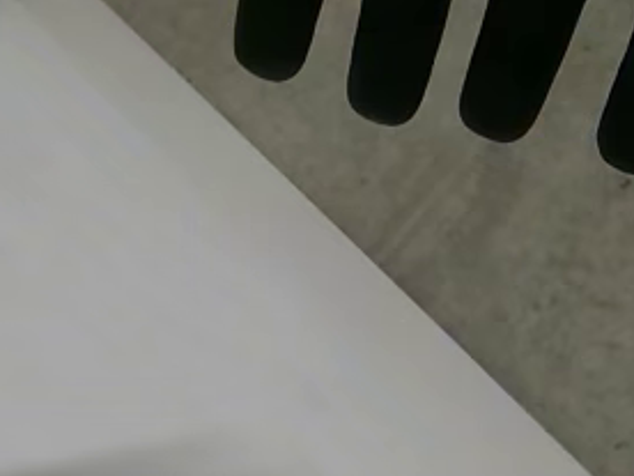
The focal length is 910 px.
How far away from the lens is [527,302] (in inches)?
24.21

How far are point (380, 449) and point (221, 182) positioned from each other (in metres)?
0.237

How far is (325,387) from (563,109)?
11.89 inches

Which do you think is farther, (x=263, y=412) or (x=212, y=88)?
(x=212, y=88)

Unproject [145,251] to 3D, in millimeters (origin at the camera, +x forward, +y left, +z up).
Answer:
(404, 77, -6)

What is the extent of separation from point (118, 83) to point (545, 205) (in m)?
0.295

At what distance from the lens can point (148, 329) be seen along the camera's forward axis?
0.348 m

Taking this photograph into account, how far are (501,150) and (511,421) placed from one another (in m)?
0.191

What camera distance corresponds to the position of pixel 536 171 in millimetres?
618

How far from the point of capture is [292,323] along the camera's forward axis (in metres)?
0.445

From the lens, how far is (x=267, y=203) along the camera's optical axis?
602mm

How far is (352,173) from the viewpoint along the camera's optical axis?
683 millimetres

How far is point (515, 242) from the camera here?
62.1 centimetres

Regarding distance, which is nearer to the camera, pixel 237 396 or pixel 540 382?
pixel 237 396

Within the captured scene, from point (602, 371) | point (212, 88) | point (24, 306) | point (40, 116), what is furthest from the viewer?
point (212, 88)

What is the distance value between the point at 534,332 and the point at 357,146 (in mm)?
189

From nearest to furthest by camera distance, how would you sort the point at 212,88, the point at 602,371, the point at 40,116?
the point at 40,116, the point at 602,371, the point at 212,88

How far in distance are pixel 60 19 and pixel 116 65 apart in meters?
0.056

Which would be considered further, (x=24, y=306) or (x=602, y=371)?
(x=602, y=371)

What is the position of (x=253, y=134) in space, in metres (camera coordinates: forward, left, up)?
(0.726, 0.050, 0.081)

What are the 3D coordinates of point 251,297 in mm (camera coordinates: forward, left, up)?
(439, 32, -29)

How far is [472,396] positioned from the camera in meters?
0.534

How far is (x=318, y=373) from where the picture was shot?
0.412 metres
